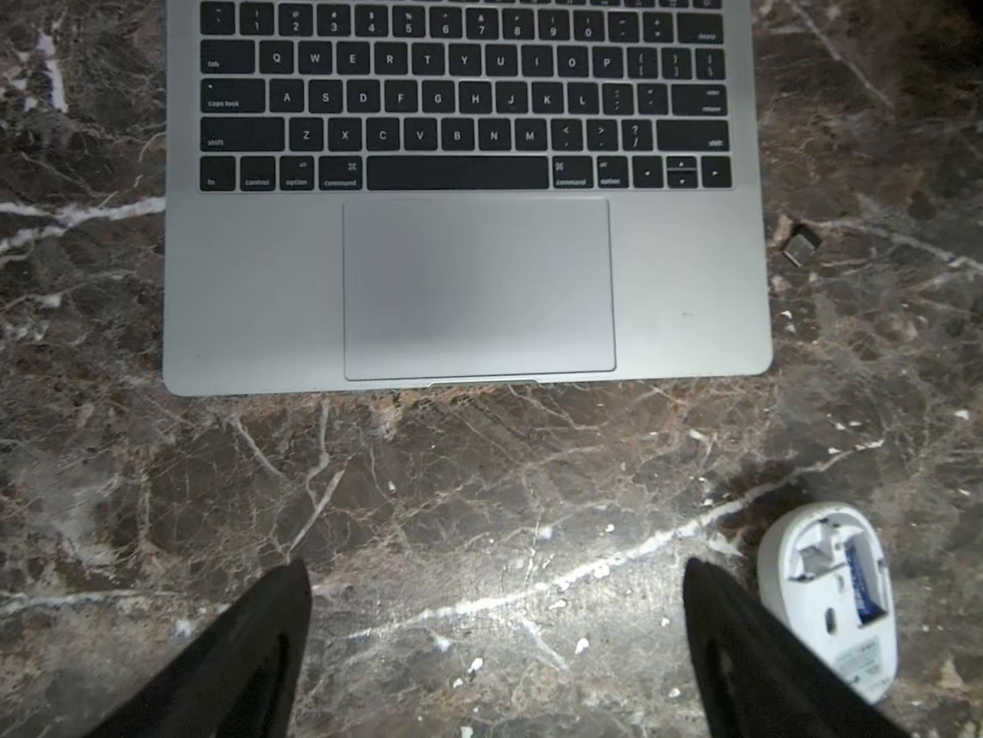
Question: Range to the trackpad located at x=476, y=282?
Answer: Close to 22.4 centimeters.

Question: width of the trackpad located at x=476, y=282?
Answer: Probably around 8.5 centimeters.

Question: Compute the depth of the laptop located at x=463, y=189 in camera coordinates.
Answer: Roughly 22.5 centimeters.

